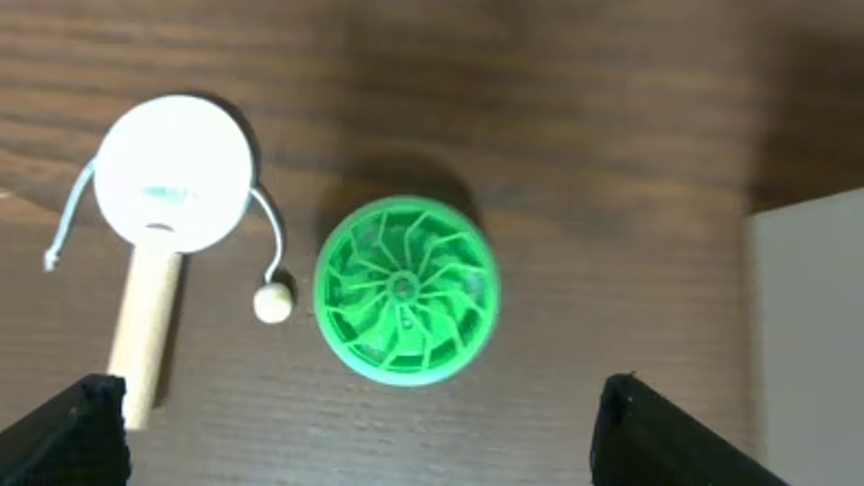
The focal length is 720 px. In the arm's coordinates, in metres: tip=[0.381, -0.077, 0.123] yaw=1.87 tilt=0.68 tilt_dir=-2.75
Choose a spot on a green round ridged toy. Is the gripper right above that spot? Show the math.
Green round ridged toy: at (409, 277)
Where the gripper would land: (373, 368)
Error right in the picture: about 0.010 m
Error up in the picture: about 0.024 m
Picture right, in the arm's axes = (cos(yaw), sin(yaw)) = (cos(1.87), sin(1.87)) = (-0.295, 0.956)
Picture up, in the arm's axes = (-sin(yaw), cos(yaw)) = (-0.956, -0.295)
Move = error right * picture right + error up * picture up = 0.010 * (-0.295, 0.956) + 0.024 * (-0.956, -0.295) = (-0.026, 0.002) m
New position = tip + move = (0.381, -0.077) + (-0.026, 0.002) = (0.355, -0.075) m
Length of the move = sqrt((-0.026)^2 + 0.002^2) = 0.026 m
Lined up (within 0.02 m)? 0.026 >= 0.02, so no
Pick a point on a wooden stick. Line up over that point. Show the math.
Wooden stick: at (149, 301)
Where the gripper would land: (373, 368)
Error right in the picture: about -0.068 m
Error up in the picture: about 0.018 m
Picture right, in the arm's axes = (cos(yaw), sin(yaw)) = (cos(1.87), sin(1.87)) = (-0.295, 0.956)
Picture up, in the arm's axes = (-sin(yaw), cos(yaw)) = (-0.956, -0.295)
Move = error right * picture right + error up * picture up = -0.068 * (-0.295, 0.956) + 0.018 * (-0.956, -0.295) = (0.003, -0.070) m
New position = tip + move = (0.381, -0.077) + (0.003, -0.070) = (0.384, -0.147) m
Length of the move = sqrt(0.003^2 + (-0.070)^2) = 0.070 m
Lined up already (within 0.02 m)? 0.070 >= 0.02, so no
